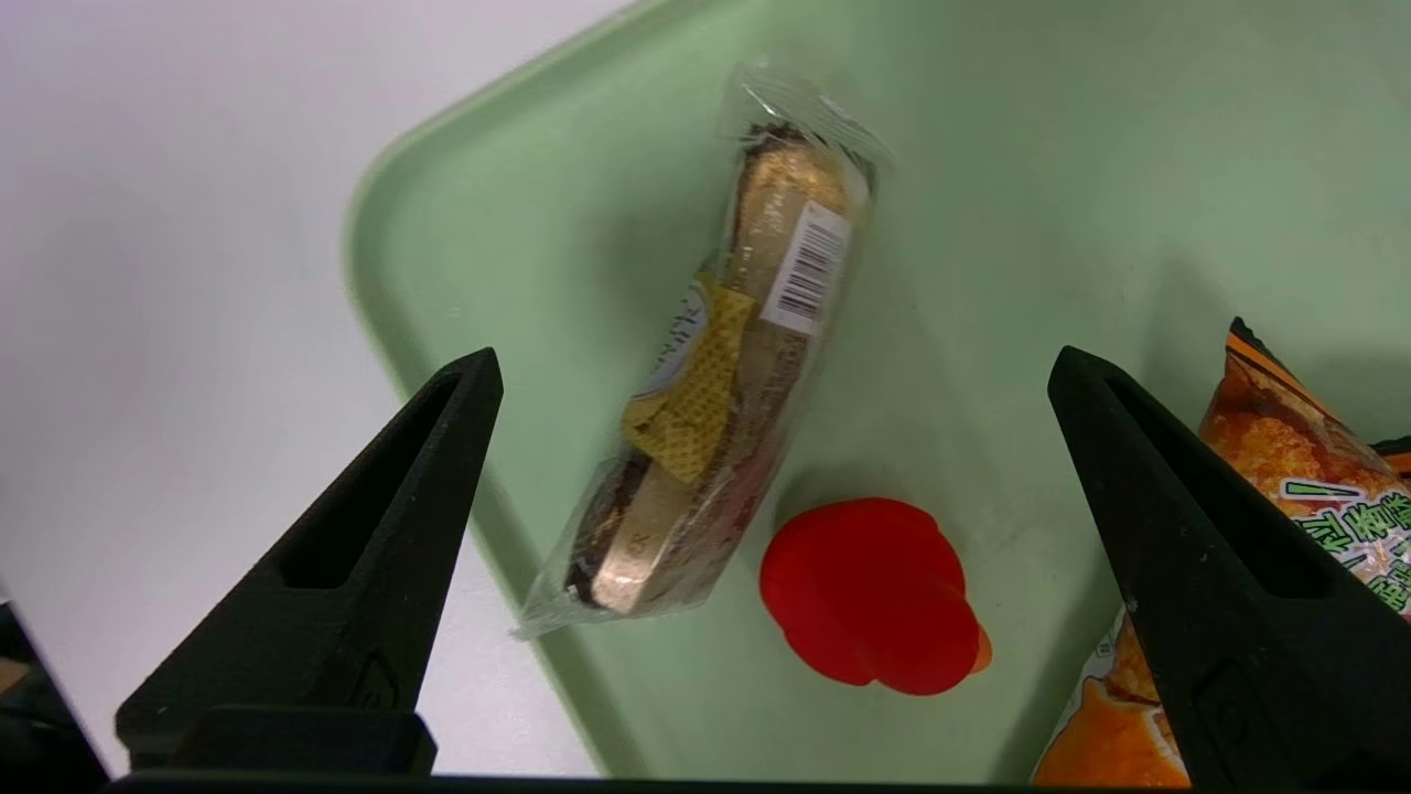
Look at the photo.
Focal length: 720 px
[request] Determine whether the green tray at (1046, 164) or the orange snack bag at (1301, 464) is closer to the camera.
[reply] orange snack bag
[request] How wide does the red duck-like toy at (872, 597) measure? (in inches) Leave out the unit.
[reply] 1.8
